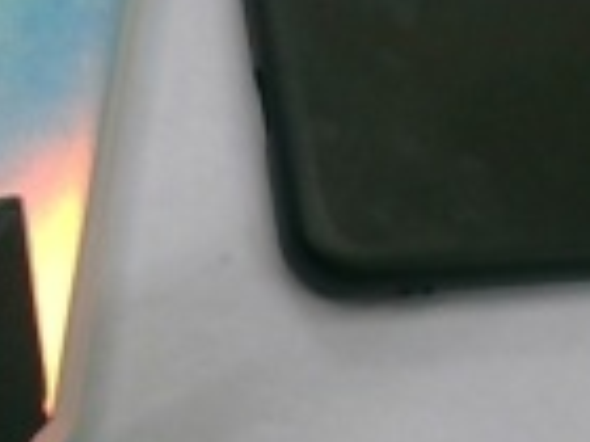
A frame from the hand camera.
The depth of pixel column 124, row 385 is 5.9 inches.
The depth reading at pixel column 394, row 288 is 6.3 inches.
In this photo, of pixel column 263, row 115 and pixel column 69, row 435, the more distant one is pixel column 263, row 115.
